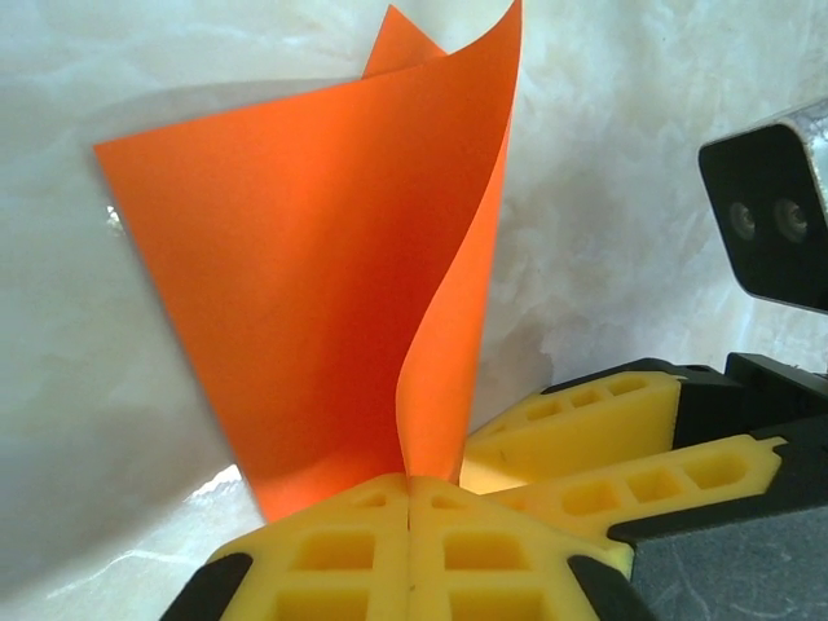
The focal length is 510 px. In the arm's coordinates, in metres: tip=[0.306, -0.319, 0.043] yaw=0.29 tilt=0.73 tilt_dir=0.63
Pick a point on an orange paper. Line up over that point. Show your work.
Orange paper: pixel (312, 229)
Where the gripper would land: (338, 451)
Offset right in the image ≈ -0.004 m
Offset up in the image ≈ 0.048 m
Image right, in the arm's axes = (cos(yaw), sin(yaw)) = (cos(0.29), sin(0.29)) = (0.958, 0.286)
Image up, in the arm's axes = (-sin(yaw), cos(yaw)) = (-0.286, 0.958)
Move = offset right · image right + offset up · image up = -0.004 · (0.958, 0.286) + 0.048 · (-0.286, 0.958) = (-0.018, 0.045) m
New position = tip + move = (0.306, -0.319) + (-0.018, 0.045) = (0.288, -0.274) m
Distance to move = √((-0.018)² + 0.045²) = 0.048 m
Lined up already (within 0.02 m)? 0.048 ≥ 0.02, so no
